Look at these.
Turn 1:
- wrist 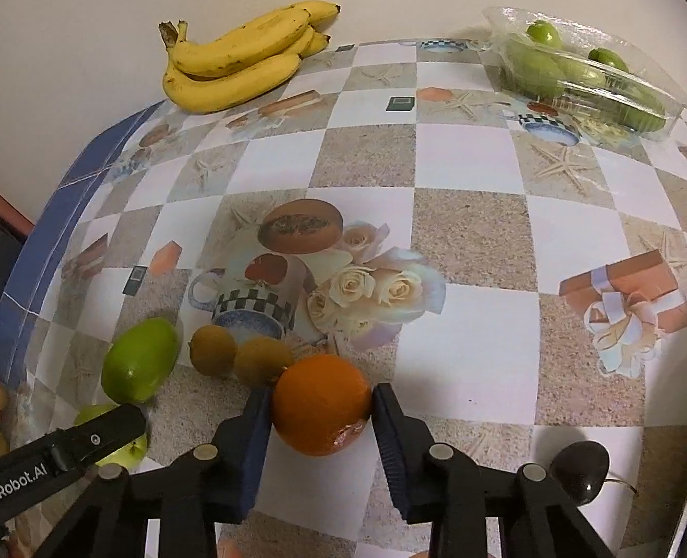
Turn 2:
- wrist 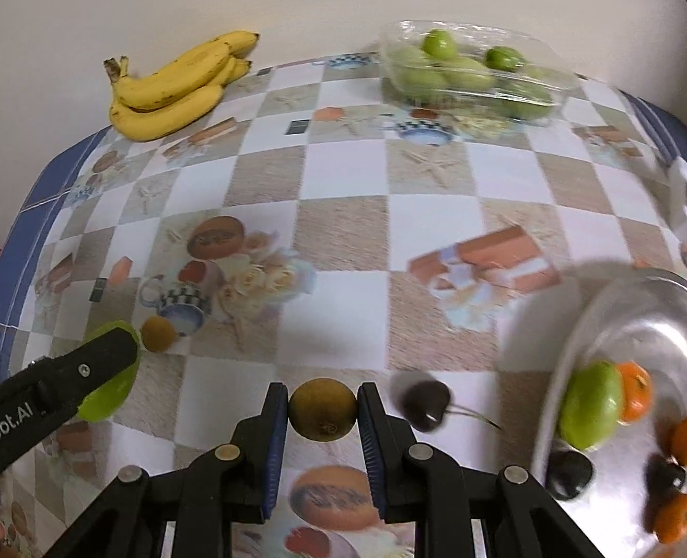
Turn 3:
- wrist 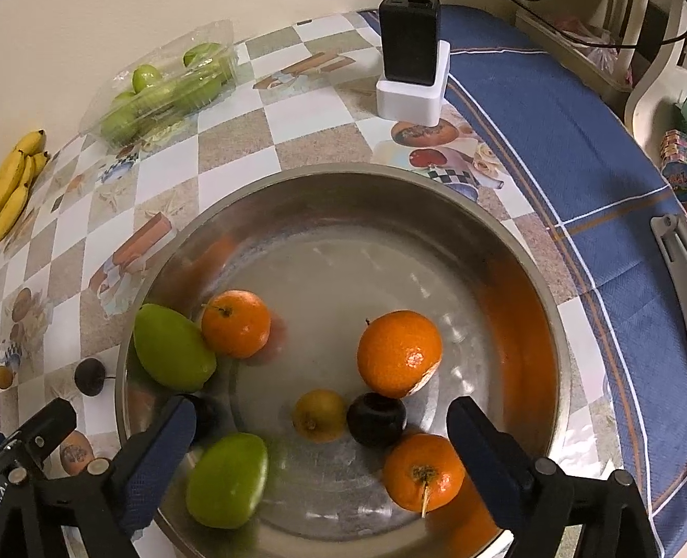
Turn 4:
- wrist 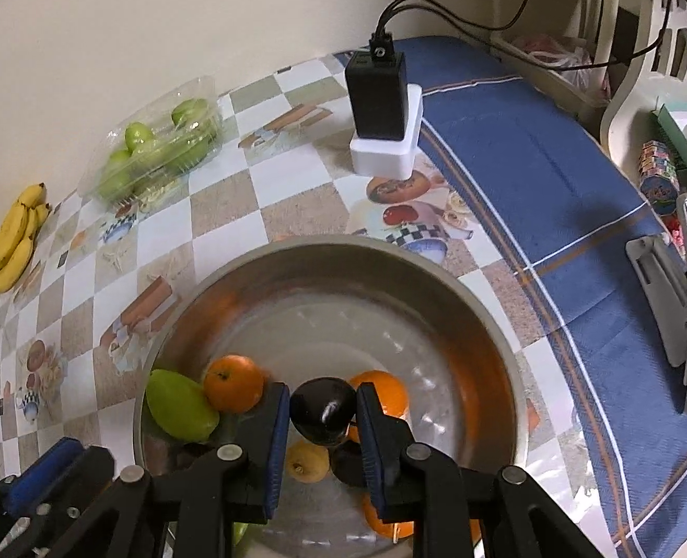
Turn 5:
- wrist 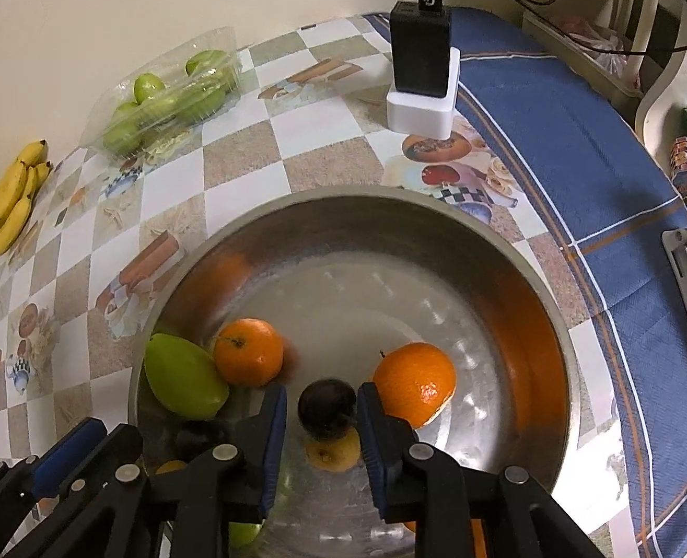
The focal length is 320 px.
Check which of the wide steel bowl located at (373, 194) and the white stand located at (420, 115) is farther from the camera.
the white stand
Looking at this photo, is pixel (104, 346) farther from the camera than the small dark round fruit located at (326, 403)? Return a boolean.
true
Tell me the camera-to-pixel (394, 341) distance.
approx. 6.6 in
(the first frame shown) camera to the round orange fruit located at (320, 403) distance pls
approx. 4.0 in
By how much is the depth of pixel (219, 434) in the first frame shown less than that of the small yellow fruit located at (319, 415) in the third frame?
2.0 in
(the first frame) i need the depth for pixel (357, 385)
approx. 4.3 in
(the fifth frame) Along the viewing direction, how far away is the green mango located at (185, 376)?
approx. 5.4 in
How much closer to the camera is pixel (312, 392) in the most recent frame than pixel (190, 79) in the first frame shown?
6.7 in
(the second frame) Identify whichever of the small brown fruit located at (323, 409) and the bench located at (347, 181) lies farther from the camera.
the bench
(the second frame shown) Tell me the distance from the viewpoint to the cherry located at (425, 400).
approx. 5.8 in
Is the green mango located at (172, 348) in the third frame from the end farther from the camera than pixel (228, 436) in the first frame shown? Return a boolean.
true
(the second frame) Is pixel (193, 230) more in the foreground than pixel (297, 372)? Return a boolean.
false
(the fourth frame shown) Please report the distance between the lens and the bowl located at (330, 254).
approx. 7.8 in
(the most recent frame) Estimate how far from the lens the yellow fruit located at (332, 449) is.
approx. 5.1 in
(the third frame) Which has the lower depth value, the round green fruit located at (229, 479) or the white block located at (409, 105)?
the round green fruit
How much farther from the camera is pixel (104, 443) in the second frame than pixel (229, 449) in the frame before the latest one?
3.9 in
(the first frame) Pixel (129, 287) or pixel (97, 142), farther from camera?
pixel (97, 142)
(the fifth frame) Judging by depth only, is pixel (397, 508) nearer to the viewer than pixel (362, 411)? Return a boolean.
true
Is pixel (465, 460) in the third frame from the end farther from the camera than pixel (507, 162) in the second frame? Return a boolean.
false
